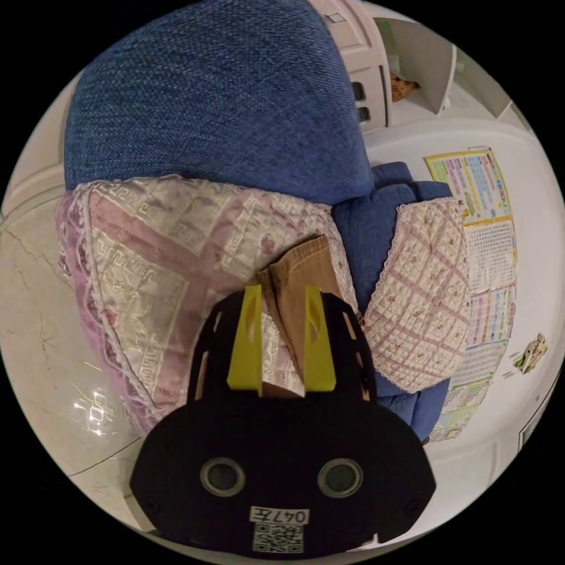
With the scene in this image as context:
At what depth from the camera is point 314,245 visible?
0.51 metres

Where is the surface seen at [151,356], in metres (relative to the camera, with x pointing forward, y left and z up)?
(0.174, 0.187, -0.094)

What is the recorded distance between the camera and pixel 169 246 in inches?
7.76

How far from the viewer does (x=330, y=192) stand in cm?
59.8

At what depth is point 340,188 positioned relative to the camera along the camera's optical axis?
0.57m

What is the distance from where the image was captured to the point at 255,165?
0.901 ft

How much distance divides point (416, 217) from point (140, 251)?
1.12 metres

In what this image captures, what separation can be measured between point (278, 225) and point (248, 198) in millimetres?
117

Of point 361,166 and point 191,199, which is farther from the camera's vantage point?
point 361,166

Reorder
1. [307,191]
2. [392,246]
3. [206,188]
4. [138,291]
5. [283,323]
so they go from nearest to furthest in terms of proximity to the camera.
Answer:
[138,291] < [206,188] < [283,323] < [307,191] < [392,246]

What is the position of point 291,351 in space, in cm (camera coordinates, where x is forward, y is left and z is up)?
(39.4, -1.3, -15.5)

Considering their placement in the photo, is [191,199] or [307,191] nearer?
[191,199]

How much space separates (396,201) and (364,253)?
360 millimetres

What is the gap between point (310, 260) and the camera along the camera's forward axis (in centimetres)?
48.9

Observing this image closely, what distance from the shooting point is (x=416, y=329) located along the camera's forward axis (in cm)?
85.6

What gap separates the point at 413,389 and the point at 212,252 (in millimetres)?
1667

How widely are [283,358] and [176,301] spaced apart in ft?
0.90

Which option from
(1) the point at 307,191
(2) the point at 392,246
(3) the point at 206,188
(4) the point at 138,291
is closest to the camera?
(4) the point at 138,291

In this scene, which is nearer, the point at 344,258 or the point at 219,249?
the point at 219,249

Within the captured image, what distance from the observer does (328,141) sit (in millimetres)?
245

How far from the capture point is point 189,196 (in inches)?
8.39

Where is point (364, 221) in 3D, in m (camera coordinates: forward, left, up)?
(0.805, -0.430, 0.366)

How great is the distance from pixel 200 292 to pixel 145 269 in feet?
0.29
